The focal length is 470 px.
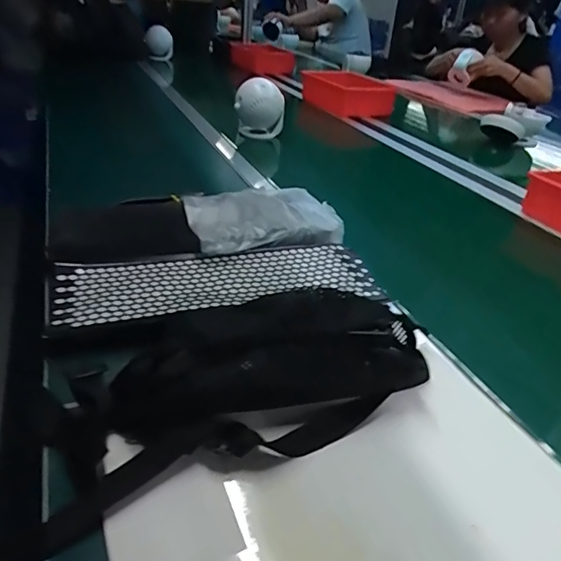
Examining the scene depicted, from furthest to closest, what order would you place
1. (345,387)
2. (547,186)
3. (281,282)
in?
(547,186)
(281,282)
(345,387)

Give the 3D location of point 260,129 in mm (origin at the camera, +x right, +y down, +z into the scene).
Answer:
(-49, -363, 1142)

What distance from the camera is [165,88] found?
6.386ft

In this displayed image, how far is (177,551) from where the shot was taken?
314mm

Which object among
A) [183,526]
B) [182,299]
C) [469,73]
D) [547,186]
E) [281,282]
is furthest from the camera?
[469,73]

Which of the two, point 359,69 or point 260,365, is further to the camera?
point 359,69

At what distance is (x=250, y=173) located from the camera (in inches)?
43.70

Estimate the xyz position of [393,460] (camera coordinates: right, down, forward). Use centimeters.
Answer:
(10.3, 16.5, 43.3)

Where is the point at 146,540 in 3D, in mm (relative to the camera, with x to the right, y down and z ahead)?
(-90, 174, 317)

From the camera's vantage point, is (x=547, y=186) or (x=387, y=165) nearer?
(x=547, y=186)

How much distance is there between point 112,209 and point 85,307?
0.247 m

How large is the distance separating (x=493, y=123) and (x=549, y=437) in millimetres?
783

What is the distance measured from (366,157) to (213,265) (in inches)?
36.08

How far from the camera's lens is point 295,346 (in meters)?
0.414

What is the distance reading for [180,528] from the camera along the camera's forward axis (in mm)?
325

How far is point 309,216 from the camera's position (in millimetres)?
660

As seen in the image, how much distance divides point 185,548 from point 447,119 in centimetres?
187.3

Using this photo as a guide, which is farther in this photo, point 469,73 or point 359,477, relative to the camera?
point 469,73

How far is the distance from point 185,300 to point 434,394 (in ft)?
0.899

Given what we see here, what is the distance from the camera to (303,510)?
42.4 centimetres

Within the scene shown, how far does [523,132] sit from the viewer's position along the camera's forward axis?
1220mm

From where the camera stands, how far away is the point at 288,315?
40.8 centimetres

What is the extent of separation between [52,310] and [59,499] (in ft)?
0.717
